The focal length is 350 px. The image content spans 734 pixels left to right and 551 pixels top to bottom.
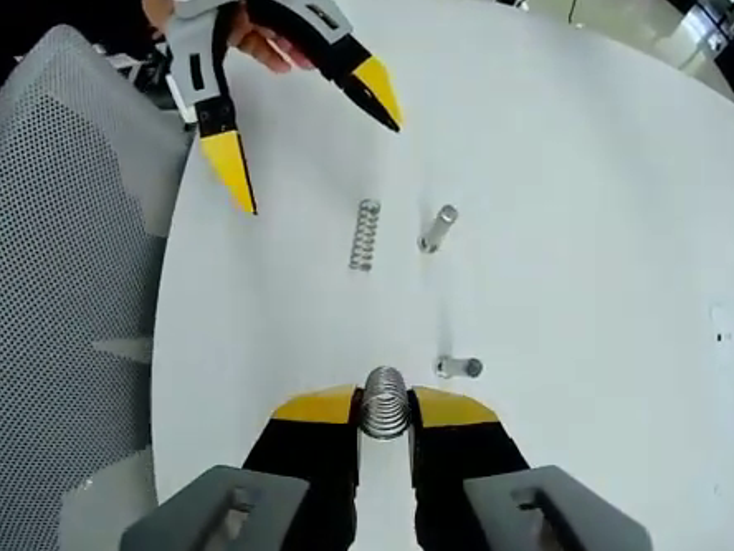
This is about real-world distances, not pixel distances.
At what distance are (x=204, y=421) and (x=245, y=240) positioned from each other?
139mm

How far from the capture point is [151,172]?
24.8 centimetres

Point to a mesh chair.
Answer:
(43,282)

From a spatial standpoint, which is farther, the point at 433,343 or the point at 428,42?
the point at 428,42

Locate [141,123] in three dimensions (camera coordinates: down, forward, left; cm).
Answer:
(-12.1, 22.6, 18.7)

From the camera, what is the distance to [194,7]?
0.437ft

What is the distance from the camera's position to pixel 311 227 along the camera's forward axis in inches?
10.40

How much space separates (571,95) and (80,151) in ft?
1.672

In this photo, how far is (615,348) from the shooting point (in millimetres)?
254

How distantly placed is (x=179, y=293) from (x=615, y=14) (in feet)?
9.716

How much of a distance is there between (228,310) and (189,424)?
91mm

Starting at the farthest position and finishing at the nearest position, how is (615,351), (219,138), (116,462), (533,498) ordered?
(615,351)
(116,462)
(219,138)
(533,498)

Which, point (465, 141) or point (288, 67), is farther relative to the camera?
point (465, 141)

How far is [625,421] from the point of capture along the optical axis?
9.17 inches

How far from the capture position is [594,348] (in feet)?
0.828

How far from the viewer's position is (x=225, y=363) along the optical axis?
0.749ft

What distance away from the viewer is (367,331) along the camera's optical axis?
24.4 cm

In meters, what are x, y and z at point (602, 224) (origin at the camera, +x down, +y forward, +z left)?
(-0.047, 0.291, -0.235)
